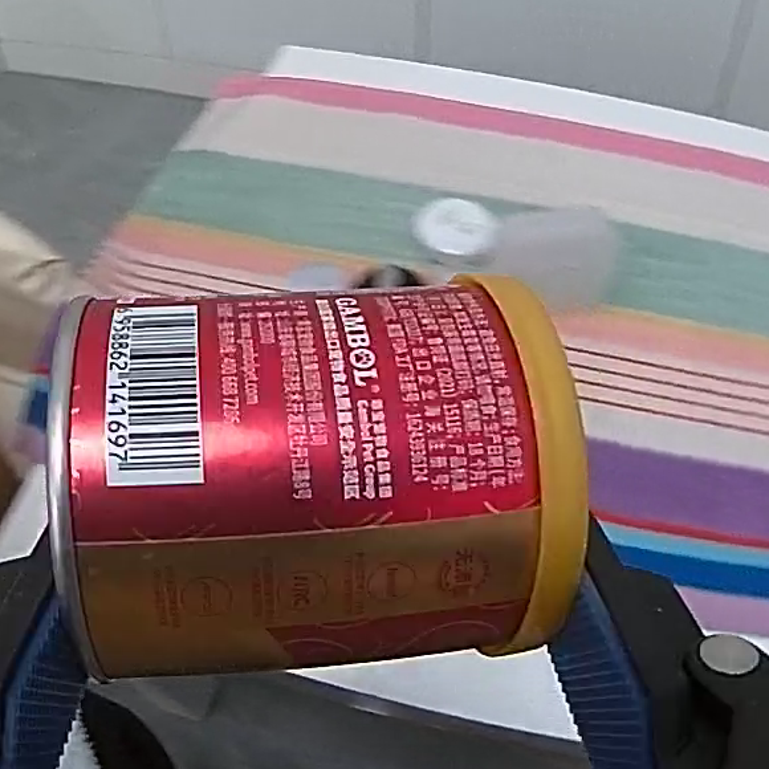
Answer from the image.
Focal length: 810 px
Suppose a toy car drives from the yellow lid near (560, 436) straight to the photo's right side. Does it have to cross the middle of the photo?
no
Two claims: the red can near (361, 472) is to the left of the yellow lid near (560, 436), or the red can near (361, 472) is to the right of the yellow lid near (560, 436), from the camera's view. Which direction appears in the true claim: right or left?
left
